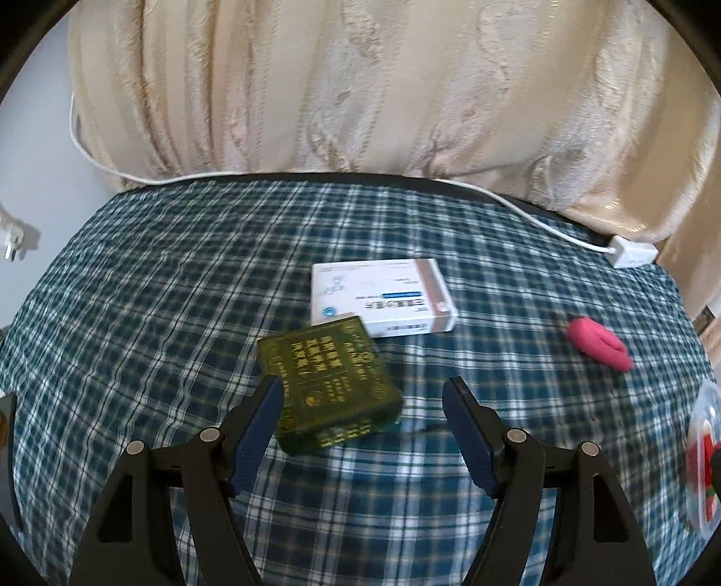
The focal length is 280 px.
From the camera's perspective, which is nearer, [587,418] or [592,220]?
[587,418]

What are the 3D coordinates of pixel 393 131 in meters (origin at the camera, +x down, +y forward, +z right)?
(-0.240, 0.327, 0.044)

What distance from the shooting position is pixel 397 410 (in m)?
0.135

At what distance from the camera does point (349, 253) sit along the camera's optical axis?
25.9cm

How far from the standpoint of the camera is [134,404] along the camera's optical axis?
142 millimetres

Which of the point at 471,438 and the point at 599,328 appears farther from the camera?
the point at 599,328

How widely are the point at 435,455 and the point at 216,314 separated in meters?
0.190

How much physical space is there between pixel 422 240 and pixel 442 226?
0.047 meters

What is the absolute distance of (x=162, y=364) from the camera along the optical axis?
167 millimetres

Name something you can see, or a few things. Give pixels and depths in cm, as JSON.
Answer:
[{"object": "white medicine box", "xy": [383, 294], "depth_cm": 19.7}, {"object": "dark green box", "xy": [330, 379], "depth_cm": 13.8}]

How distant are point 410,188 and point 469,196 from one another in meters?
0.089

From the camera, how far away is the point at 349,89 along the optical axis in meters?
0.281

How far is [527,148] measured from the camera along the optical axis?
0.900ft

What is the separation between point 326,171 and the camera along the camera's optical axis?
0.390 m

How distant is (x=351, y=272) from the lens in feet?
0.695

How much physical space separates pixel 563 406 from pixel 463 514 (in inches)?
4.47

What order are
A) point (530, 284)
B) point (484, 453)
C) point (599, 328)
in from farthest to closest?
point (530, 284) → point (599, 328) → point (484, 453)

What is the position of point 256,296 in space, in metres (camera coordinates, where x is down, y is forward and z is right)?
(-0.007, 0.218, -0.087)
